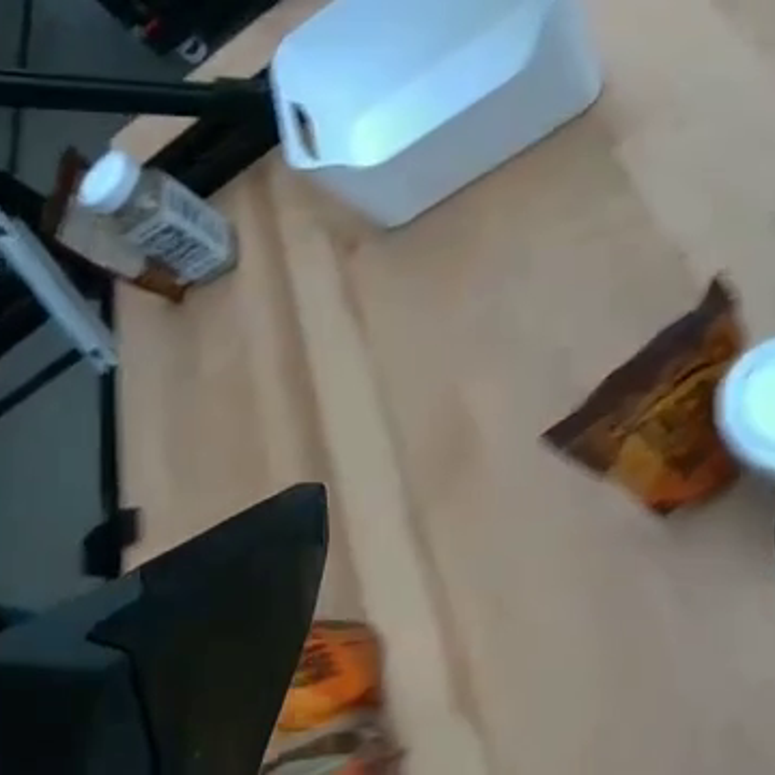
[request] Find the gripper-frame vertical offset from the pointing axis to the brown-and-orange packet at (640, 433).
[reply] 1.8 inches down
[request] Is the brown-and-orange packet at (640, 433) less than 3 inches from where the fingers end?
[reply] Nope
